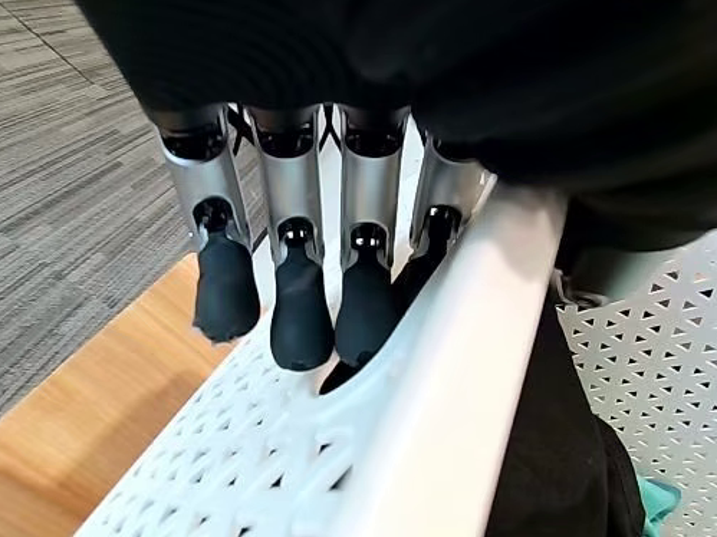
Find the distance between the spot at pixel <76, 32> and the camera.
1.136 m
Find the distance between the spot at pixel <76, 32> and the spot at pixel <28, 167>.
0.491 m
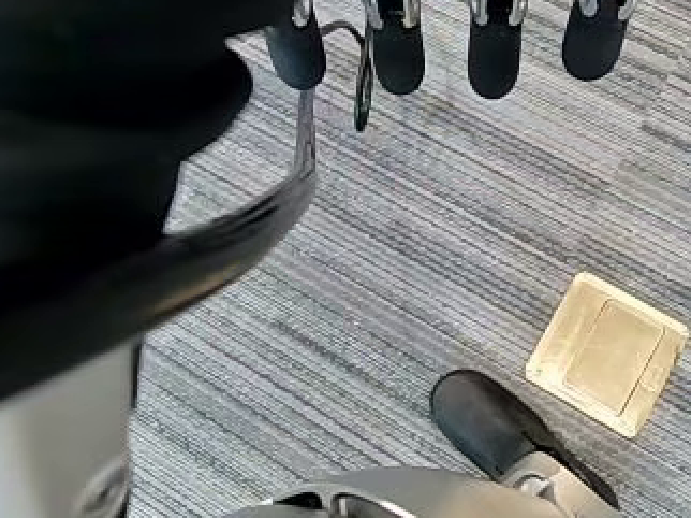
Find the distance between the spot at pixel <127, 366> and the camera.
0.067 m
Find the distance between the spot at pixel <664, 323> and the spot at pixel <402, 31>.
0.434 m
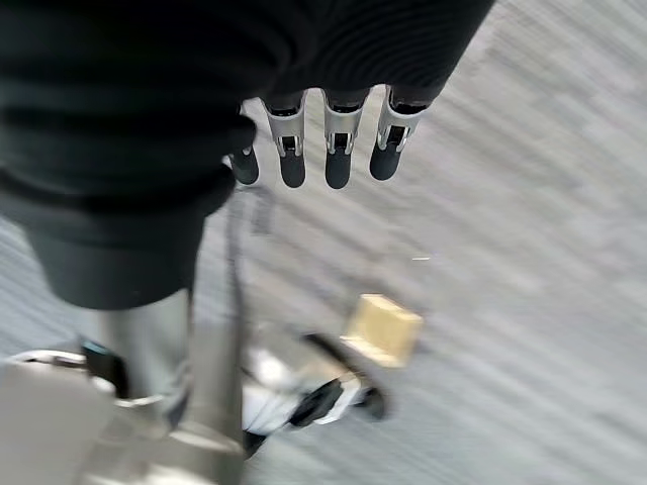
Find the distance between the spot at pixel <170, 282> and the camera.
0.060 m
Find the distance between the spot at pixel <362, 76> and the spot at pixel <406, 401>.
0.625 m
